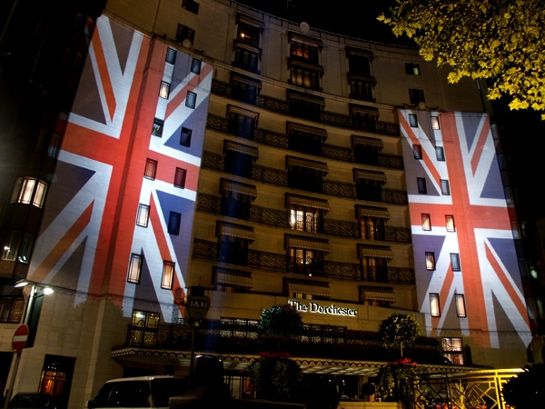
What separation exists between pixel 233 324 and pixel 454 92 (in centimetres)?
2821

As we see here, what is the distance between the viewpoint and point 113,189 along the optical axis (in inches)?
921

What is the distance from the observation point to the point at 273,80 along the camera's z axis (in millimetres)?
33250

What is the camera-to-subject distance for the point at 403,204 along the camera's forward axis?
32.8 metres

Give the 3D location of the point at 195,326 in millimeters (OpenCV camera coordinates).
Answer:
(-1971, 3137, 10555)

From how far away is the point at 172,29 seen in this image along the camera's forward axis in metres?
29.4

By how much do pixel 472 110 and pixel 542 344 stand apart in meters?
31.1

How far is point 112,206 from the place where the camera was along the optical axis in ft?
76.0

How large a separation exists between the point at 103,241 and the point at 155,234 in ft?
9.41

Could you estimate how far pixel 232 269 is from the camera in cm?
2666

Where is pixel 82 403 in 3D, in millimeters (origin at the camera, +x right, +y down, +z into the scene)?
(-9288, 9687, 20062)

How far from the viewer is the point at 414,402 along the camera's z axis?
16.7 meters

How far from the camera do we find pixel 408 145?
34719 mm

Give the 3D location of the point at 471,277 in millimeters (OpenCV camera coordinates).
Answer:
(14968, 5489, 30859)

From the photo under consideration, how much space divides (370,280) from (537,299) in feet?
41.3

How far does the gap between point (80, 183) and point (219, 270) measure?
9633mm

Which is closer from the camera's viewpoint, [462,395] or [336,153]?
[462,395]

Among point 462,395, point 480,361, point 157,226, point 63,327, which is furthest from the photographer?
point 480,361

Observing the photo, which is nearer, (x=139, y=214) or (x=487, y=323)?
(x=139, y=214)

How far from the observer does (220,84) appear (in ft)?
99.7

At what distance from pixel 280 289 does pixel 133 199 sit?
37.8ft

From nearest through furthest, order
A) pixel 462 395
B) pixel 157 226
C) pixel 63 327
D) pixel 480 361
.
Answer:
1. pixel 462 395
2. pixel 63 327
3. pixel 157 226
4. pixel 480 361

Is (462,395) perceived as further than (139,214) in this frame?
No
